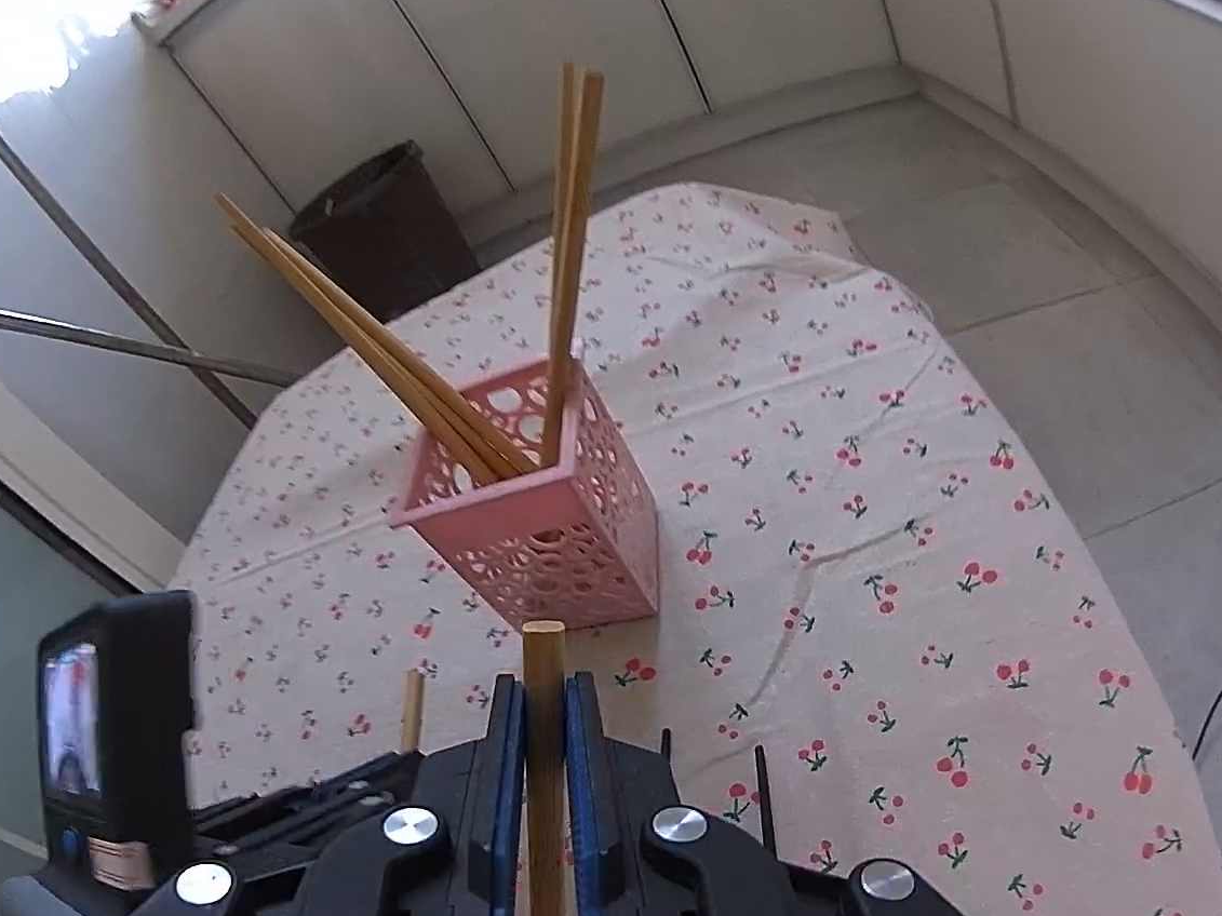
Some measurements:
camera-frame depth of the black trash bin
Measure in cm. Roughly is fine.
93 cm
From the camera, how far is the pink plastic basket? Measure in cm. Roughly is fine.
25 cm
